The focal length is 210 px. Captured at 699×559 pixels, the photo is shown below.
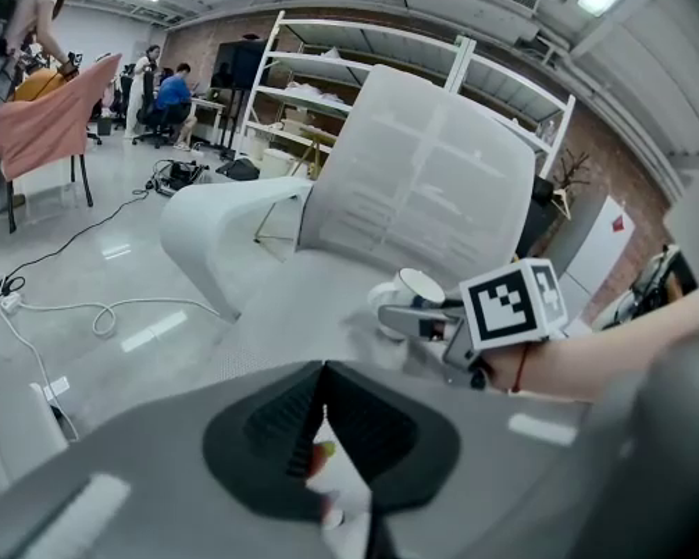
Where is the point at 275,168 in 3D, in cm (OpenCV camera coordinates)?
(-68.1, -104.3, 172.6)

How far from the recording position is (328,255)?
0.450 metres

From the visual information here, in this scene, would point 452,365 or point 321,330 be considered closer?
point 452,365

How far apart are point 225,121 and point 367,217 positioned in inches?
132.12

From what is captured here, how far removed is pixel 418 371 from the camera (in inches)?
11.32

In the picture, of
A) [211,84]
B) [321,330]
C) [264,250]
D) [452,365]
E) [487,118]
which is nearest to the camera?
[452,365]

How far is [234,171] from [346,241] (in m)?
2.023

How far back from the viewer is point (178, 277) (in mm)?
660

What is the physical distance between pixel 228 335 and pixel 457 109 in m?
0.591

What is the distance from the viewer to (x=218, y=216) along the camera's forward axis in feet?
0.466

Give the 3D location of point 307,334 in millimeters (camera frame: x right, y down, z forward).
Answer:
(-52, 72, 265)

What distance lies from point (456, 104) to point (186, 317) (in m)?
0.954

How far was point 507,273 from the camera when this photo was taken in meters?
0.165

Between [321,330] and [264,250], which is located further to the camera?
[264,250]

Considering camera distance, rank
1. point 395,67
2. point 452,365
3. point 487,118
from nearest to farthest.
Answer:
1. point 452,365
2. point 487,118
3. point 395,67

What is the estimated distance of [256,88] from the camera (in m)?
1.572

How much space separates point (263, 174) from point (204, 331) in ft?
5.738

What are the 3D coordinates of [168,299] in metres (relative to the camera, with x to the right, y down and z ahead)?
(-0.600, 0.084, 0.556)

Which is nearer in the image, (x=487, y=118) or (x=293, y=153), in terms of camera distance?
(x=487, y=118)

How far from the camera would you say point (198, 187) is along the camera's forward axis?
5.82 inches

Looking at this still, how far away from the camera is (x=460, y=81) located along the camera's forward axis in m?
1.132

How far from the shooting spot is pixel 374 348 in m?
0.294

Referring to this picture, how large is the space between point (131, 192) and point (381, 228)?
1.614 meters
